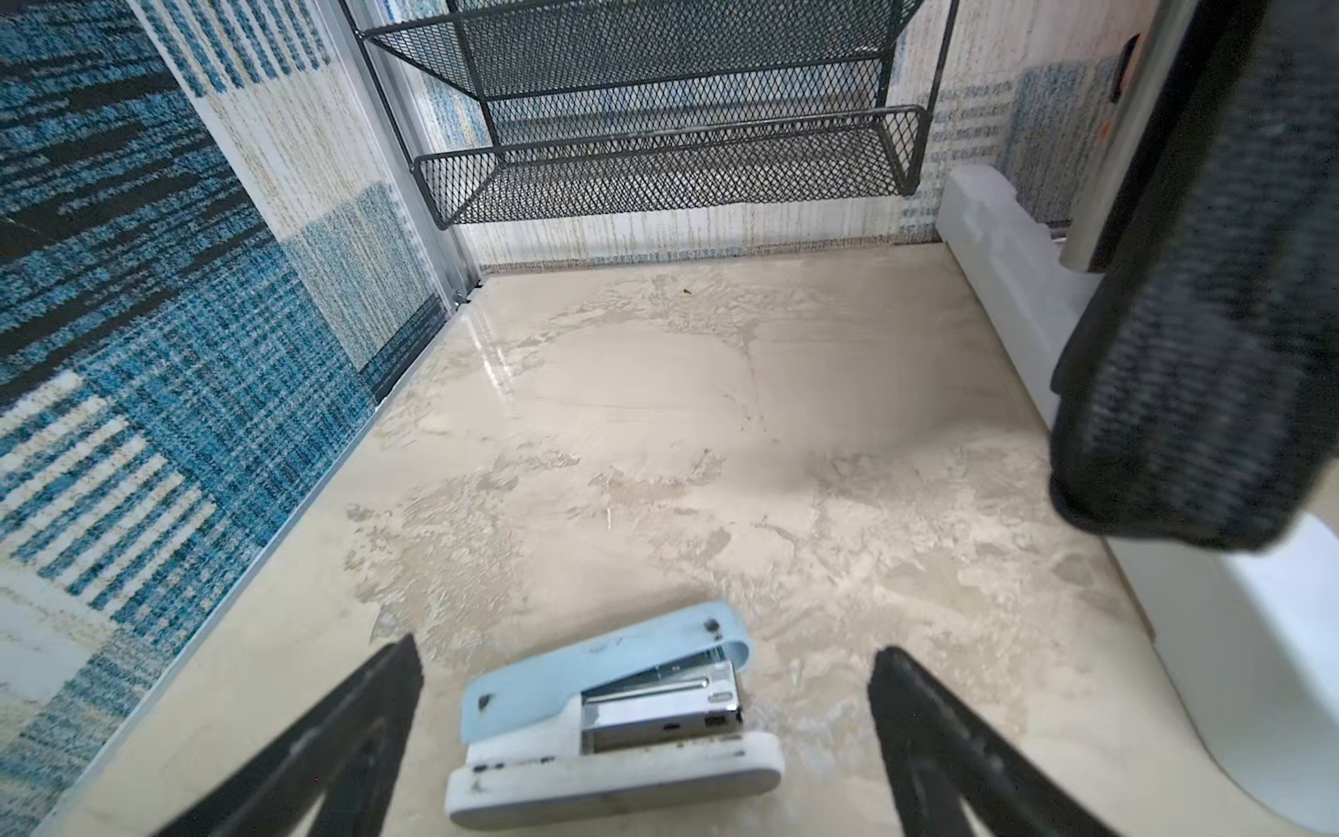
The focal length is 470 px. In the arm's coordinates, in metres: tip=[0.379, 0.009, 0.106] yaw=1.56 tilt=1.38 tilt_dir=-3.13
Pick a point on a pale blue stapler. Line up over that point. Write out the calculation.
Pale blue stapler: pixel (608, 713)
Going straight down, the gripper lands at: (679, 782)
Offset right in the image ≈ -0.022 m
Offset up in the image ≈ 0.019 m
Image right, in the arm's axes = (cos(yaw), sin(yaw)) = (cos(1.56), sin(1.56)) = (0.011, 1.000)
Image up, in the arm's axes = (-sin(yaw), cos(yaw)) = (-1.000, 0.011)
Move = offset right * image right + offset up * image up = -0.022 * (0.011, 1.000) + 0.019 * (-1.000, 0.011) = (-0.019, -0.022) m
Goal = tip + move = (0.379, 0.009) + (-0.019, -0.022) = (0.360, -0.013) m
Distance to move = sqrt((-0.019)^2 + (-0.022)^2) = 0.029 m
Lined up before moving (within 0.02 m)? 0.029 >= 0.02, so no
